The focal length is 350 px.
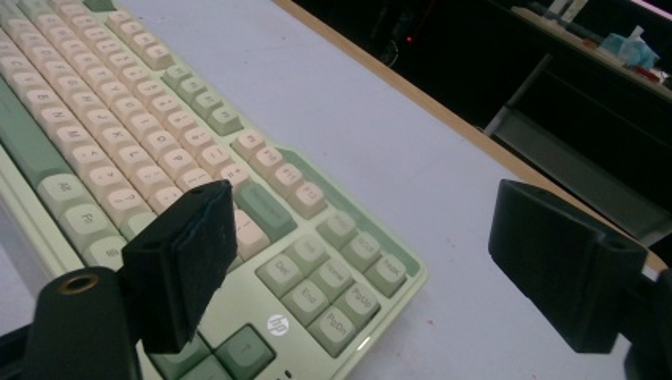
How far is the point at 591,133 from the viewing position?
1.44 metres

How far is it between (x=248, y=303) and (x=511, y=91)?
1.67 meters

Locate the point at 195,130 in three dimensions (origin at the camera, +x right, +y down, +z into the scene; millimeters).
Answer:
(-89, -38, 220)

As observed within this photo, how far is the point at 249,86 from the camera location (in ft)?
1.14

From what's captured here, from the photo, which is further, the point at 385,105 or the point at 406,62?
the point at 406,62

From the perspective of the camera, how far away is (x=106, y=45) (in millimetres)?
253

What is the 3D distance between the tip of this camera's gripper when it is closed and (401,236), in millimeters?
166

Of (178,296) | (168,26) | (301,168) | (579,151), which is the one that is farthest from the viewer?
(579,151)

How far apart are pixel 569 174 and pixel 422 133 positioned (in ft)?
4.89

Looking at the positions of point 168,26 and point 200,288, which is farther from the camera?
point 168,26

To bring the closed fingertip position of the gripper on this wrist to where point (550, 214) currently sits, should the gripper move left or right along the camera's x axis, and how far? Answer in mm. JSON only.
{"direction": "right", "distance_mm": 40}

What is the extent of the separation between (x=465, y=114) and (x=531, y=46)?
0.41 meters

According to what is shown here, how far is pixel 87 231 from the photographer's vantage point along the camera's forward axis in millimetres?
156

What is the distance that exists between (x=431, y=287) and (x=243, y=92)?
0.24 m

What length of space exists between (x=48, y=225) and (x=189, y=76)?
14.1cm

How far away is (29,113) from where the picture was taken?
20.0cm

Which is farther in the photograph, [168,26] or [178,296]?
[168,26]

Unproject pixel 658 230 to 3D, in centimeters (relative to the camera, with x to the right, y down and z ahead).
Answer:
(129.2, 16.3, 136.8)

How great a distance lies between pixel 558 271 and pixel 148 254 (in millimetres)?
85

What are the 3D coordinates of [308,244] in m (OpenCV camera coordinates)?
(-0.015, 0.030, 0.187)

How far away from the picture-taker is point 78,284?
0.06 m

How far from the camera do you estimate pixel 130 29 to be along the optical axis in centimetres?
27.3

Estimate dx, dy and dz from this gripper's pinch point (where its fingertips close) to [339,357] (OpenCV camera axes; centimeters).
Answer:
(-0.7, 7.1, 4.7)

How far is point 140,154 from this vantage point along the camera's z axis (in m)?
0.20

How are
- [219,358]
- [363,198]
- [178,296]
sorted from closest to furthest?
[178,296], [219,358], [363,198]

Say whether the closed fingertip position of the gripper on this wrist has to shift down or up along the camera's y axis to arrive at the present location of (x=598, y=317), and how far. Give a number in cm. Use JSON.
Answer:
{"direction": "down", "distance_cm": 1.9}

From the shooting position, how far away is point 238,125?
24.0cm
